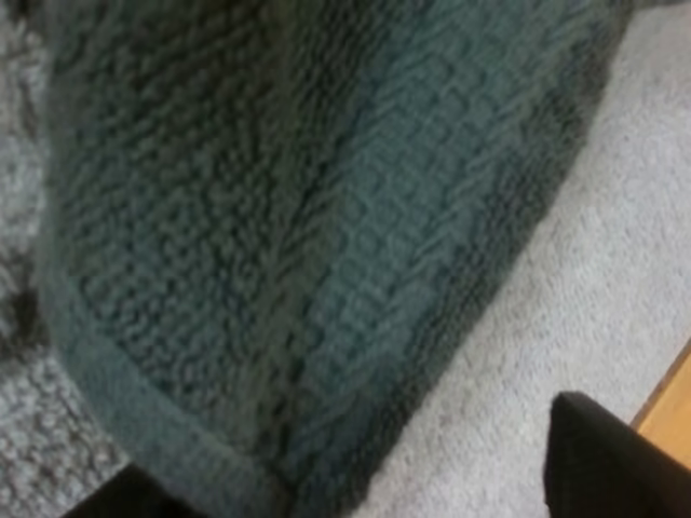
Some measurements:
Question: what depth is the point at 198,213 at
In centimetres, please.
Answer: Estimated at 8 cm.

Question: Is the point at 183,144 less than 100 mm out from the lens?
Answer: Yes

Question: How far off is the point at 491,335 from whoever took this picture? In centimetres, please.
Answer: Around 16 cm.

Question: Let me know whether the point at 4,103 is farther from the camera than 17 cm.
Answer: No

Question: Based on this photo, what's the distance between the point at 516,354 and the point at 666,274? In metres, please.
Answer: roughly 0.08 m

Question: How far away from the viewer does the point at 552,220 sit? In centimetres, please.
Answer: Maybe 17 cm.

